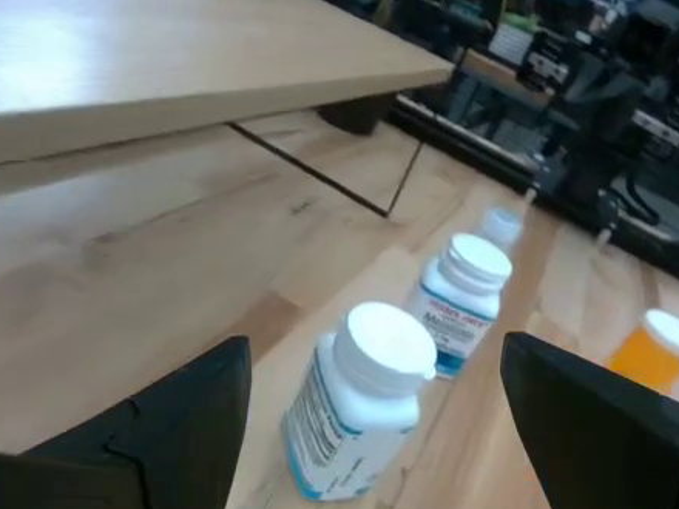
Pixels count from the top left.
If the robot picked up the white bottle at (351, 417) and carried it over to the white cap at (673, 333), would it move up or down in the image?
up

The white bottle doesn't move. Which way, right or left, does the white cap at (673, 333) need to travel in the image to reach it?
left

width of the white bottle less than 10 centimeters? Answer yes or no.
yes

